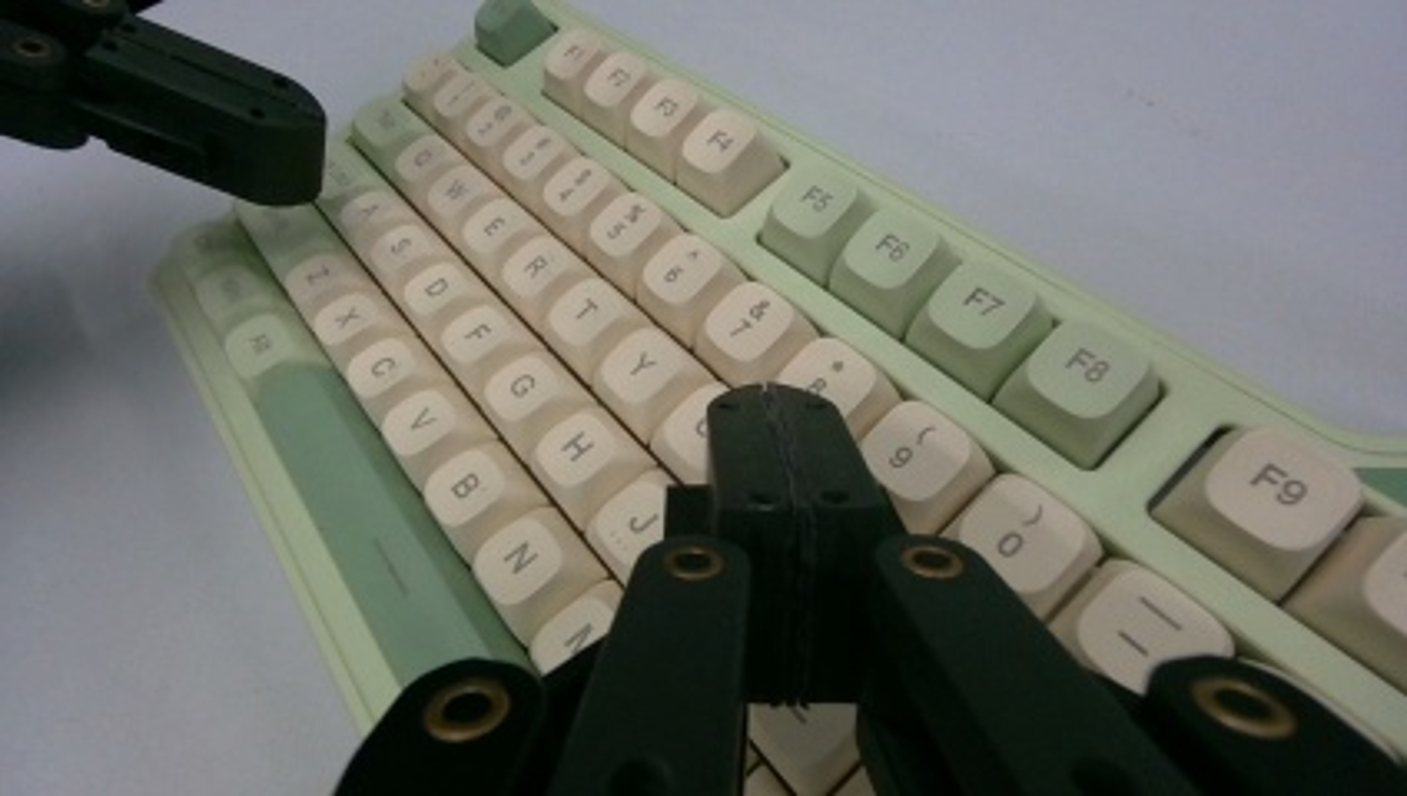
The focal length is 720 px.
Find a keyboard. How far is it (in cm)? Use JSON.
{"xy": [582, 250], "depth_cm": 15.7}
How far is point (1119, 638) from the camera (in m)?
0.092
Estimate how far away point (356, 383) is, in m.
0.148
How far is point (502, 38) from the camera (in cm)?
20.0
